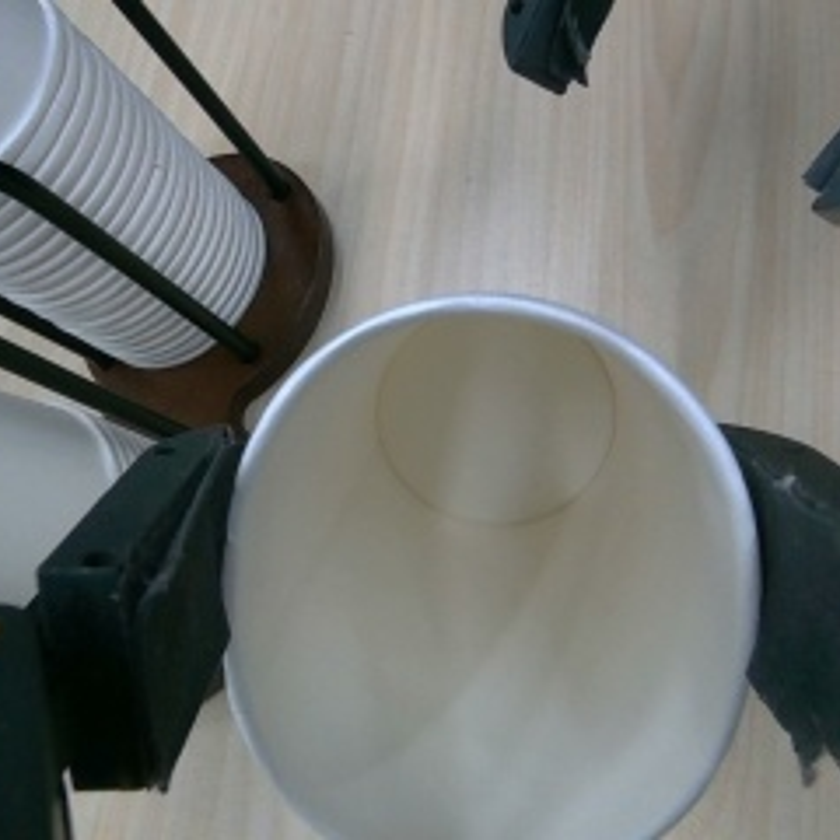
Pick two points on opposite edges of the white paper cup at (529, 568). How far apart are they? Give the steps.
Real span ≈ 5.9 cm
Endpoints: (229, 568), (754, 568)
Apparent span = 754 - 229 = 525 px
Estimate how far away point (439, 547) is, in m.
0.16
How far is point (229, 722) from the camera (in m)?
0.23
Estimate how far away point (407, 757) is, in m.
0.10
